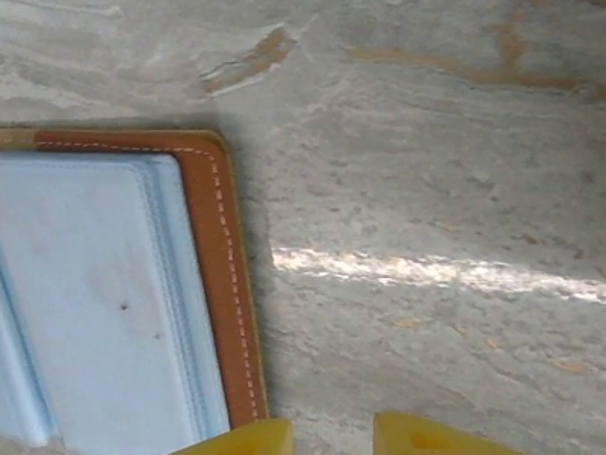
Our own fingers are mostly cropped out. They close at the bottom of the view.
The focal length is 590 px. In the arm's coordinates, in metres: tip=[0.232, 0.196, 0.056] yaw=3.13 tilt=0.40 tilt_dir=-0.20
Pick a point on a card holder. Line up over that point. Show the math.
Card holder: at (68, 295)
Going straight down, the gripper lands at: (409, 310)
Gap right in the image ≈ -0.089 m
Gap up in the image ≈ -0.006 m, ignoring height (the point only appears above the landing spot because of the viewpoint)
Image right, in the arm's axes = (cos(yaw), sin(yaw)) = (cos(3.13), sin(3.13)) = (-1.000, 0.012)
Image up, in the arm's axes = (-sin(yaw), cos(yaw)) = (-0.012, -1.000)
Move = gap right * image right + gap up * image up = -0.089 * (-1.000, 0.012) + (-0.006) * (-0.012, -1.000) = (0.089, 0.005) m
Goal = tip + move = (0.232, 0.196) + (0.089, 0.005) = (0.321, 0.201) m
Length of the move = sqrt(0.089^2 + 0.005^2) = 0.089 m
Lined up to begin with (within 0.02 m)? 0.089 >= 0.02, so no
